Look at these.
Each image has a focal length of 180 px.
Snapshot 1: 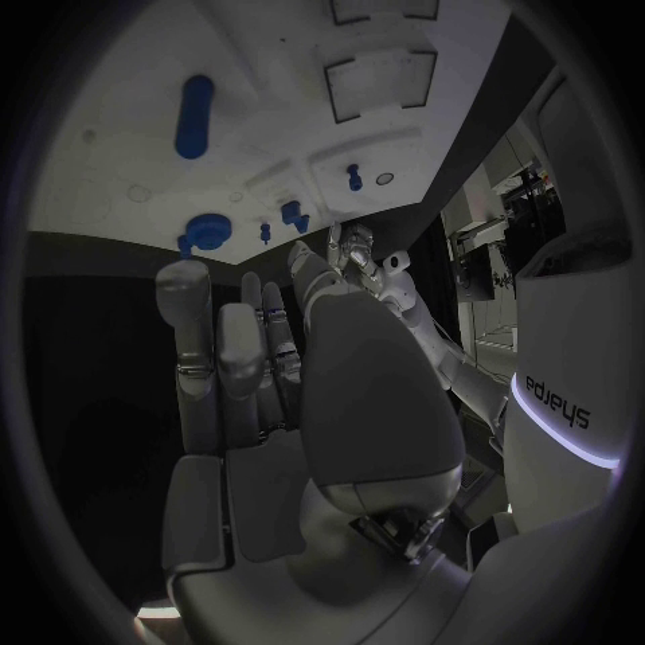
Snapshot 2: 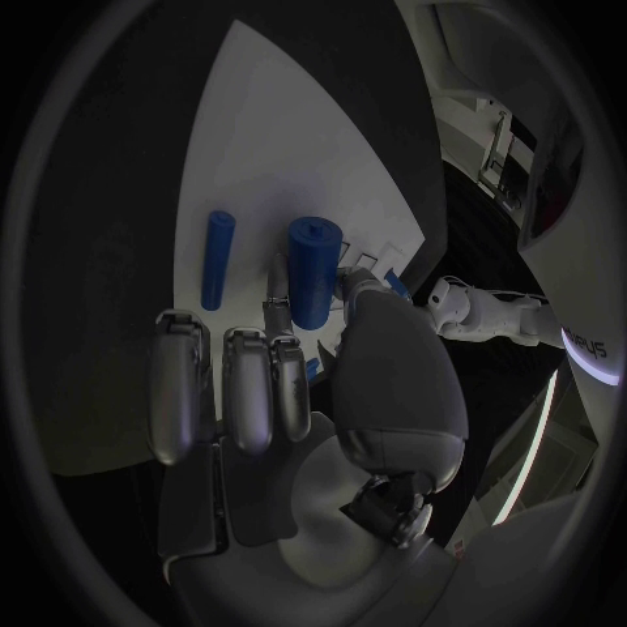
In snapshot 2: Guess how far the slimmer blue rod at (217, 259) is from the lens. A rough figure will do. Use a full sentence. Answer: The slimmer blue rod at (217, 259) appears at a camera distance of 0.08 m.
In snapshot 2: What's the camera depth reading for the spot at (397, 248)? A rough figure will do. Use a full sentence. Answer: The spot at (397, 248) has a depth from the camera of 0.25 m.
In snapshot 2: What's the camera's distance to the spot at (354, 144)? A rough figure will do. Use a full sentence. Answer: The image puts the spot at (354, 144) at a depth of 0.10 m.
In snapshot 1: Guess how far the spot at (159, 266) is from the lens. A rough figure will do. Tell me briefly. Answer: The spot at (159, 266) is at a depth of 0.23 m.
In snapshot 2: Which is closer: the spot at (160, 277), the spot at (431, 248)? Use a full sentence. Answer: Of the spot at (160, 277) and the spot at (431, 248), the camera is closer to the spot at (160, 277).
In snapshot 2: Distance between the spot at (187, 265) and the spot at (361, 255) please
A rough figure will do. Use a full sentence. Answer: A straight line from the spot at (187, 265) to the spot at (361, 255) would be 0.15 m long.
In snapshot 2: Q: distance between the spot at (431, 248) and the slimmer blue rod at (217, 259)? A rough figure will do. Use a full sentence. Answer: The spot at (431, 248) and the slimmer blue rod at (217, 259) are 0.50 m apart.
